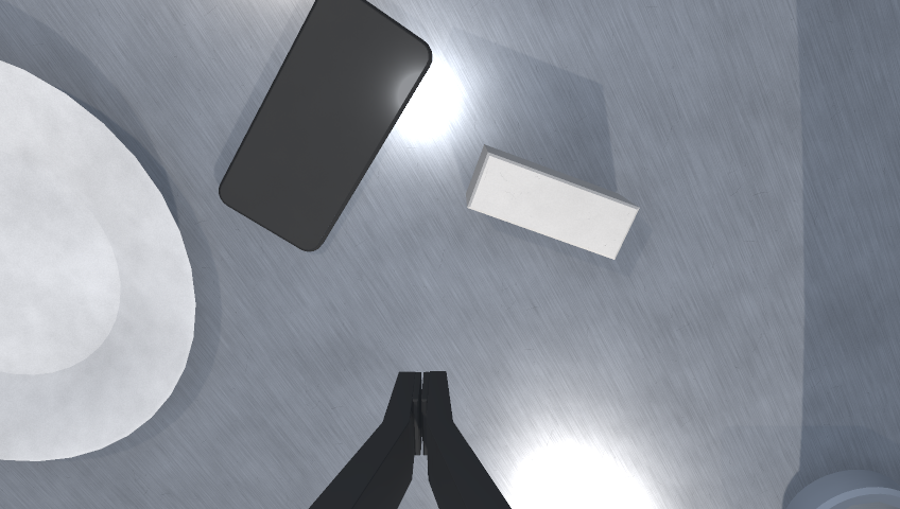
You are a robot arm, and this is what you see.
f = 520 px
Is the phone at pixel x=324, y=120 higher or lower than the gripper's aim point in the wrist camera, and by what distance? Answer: 8.2 cm up
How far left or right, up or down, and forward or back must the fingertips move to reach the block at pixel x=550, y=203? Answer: 6.1 cm to the right; 4.2 cm up; 11.8 cm forward
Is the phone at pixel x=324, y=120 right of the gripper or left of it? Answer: Left
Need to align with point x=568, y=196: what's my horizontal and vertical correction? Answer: 7.1 cm to the right; 4.5 cm up
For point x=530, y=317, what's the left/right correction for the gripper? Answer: 6.1 cm to the right
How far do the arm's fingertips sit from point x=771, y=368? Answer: 28.4 cm
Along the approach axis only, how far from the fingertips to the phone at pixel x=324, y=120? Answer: 15.2 cm
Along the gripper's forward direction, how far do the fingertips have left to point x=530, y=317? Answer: 16.1 cm
